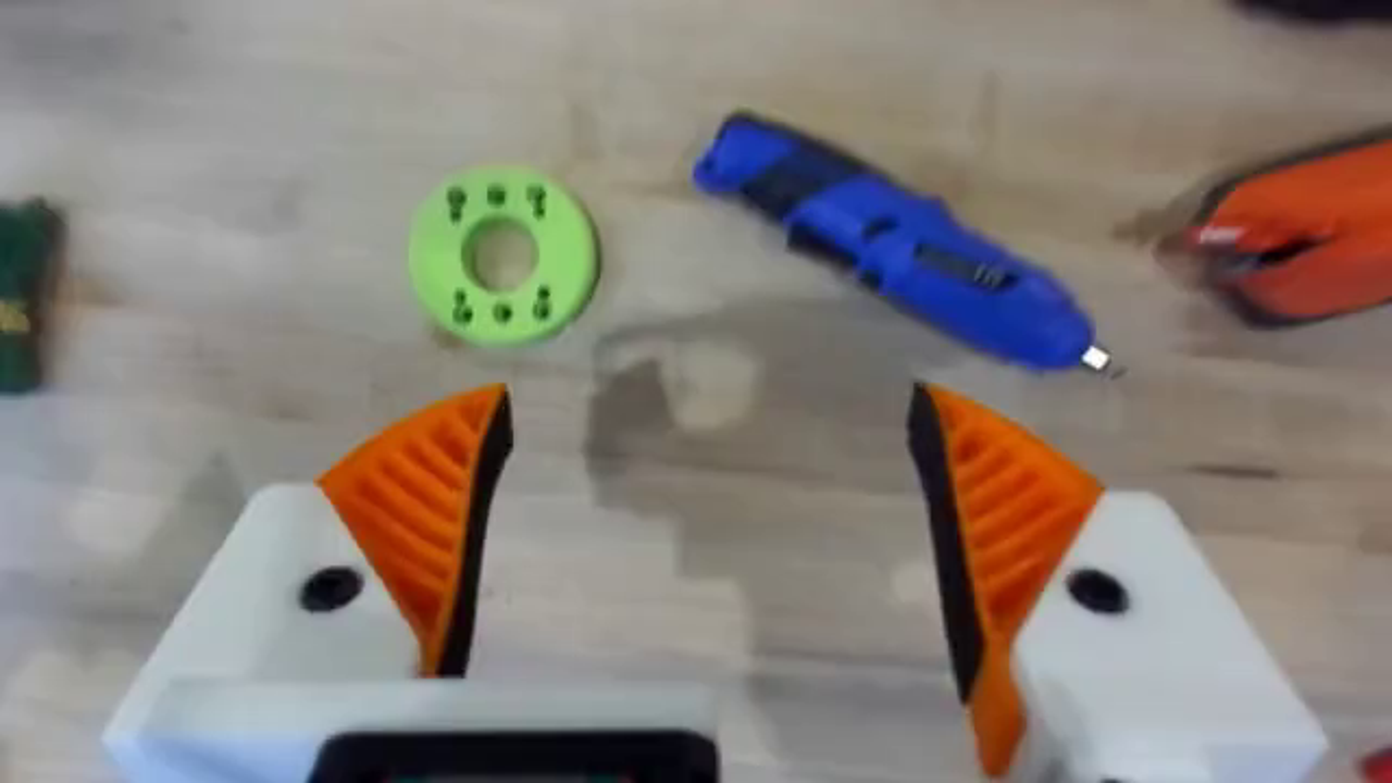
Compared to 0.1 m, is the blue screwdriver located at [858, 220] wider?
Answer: Nope
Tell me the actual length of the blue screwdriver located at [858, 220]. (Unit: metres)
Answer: ~0.225 m
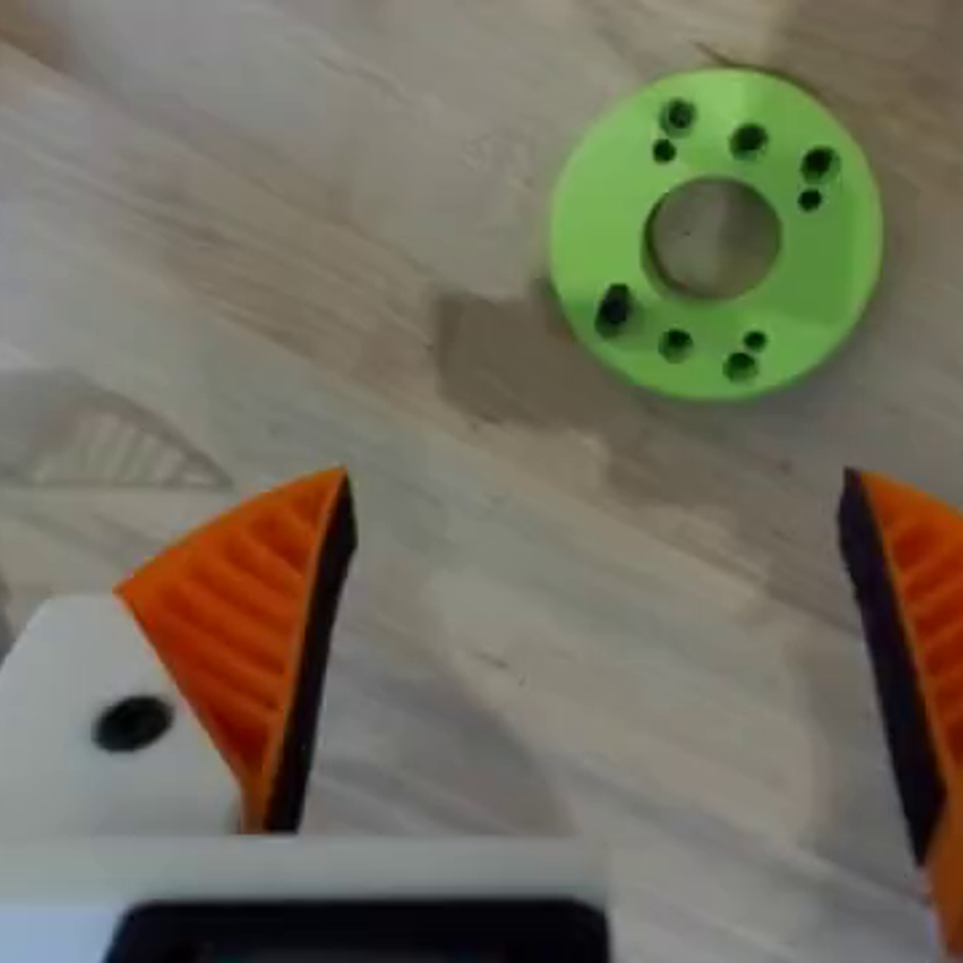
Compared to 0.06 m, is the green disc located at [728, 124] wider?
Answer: Yep
